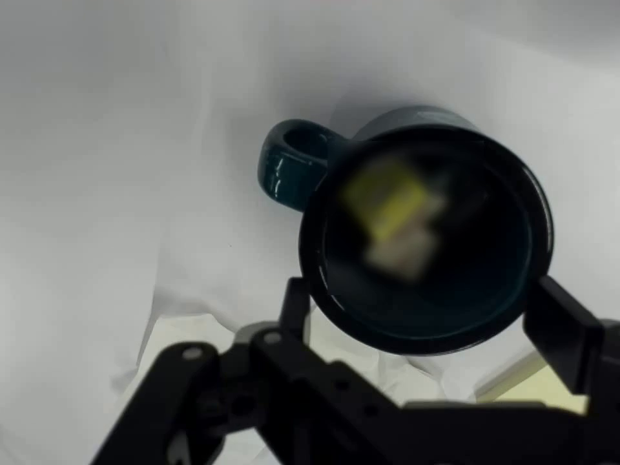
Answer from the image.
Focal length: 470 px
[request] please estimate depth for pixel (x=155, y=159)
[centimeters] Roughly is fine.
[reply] 30 cm or so.
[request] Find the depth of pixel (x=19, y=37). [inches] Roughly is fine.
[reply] I'd estimate 11 in.
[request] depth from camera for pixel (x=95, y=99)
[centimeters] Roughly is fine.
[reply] Roughly 29 cm from the viewpoint.
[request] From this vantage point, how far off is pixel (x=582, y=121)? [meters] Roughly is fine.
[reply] Pixel (x=582, y=121) sits about 0.25 m away.
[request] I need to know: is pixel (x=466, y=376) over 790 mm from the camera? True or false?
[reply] False.
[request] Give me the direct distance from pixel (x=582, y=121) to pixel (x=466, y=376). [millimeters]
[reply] Just about 182 mm.
